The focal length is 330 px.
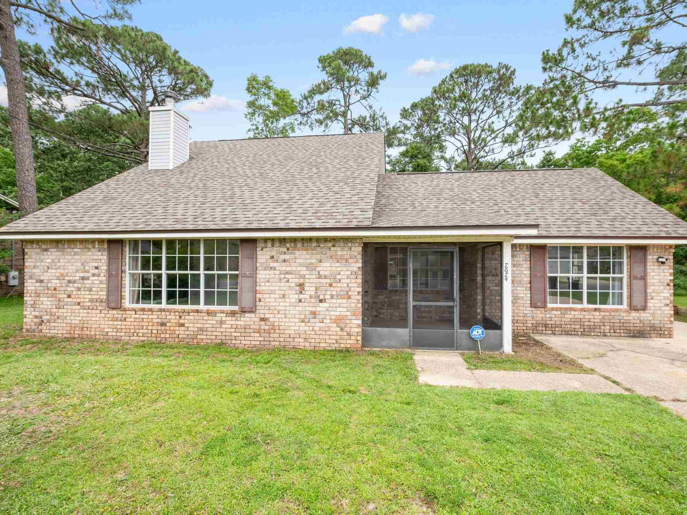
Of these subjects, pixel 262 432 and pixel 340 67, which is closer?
pixel 262 432

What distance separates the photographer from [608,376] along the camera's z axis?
17.0 ft

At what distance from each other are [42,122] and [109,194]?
11856 mm

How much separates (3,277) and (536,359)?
68.8ft

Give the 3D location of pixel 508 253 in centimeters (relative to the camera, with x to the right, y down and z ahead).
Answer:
(343, -9, 667)

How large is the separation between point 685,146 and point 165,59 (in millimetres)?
22893

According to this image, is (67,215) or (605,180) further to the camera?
(605,180)

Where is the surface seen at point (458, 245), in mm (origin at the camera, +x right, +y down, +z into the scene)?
(2461, -251, 6950)

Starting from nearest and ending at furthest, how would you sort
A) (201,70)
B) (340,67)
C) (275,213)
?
(275,213) < (201,70) < (340,67)

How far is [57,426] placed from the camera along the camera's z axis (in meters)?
3.85

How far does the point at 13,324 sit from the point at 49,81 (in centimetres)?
1380

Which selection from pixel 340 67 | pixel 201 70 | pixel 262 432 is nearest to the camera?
pixel 262 432

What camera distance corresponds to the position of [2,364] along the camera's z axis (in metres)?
6.07

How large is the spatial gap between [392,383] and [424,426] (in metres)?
1.35

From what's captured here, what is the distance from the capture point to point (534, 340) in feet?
24.7

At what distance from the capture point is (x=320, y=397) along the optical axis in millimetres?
4515

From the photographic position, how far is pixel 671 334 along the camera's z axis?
7.68 meters

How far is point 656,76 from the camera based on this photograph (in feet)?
43.3

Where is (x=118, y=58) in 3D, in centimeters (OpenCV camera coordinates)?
(-1140, -1016, 1739)

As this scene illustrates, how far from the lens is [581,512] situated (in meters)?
2.34

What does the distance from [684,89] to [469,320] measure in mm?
13734

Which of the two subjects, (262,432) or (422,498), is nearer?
(422,498)

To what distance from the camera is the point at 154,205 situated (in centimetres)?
847
